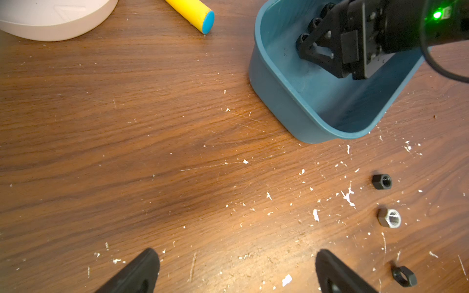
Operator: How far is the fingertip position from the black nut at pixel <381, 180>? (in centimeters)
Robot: about 25.1 cm
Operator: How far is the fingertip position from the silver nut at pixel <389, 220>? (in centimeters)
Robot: about 26.5 cm
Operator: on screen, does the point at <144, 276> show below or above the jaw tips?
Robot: below
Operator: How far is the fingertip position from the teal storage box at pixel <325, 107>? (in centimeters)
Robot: about 23.6 cm
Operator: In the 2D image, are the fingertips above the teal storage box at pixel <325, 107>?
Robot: no
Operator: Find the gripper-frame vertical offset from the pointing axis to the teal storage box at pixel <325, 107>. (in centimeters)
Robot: 4.2 cm up
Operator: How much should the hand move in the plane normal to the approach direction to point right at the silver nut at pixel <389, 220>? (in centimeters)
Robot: 22.3 cm right, then 9.1 cm down
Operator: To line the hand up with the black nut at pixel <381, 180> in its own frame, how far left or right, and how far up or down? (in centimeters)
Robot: 20.9 cm right, then 4.2 cm down
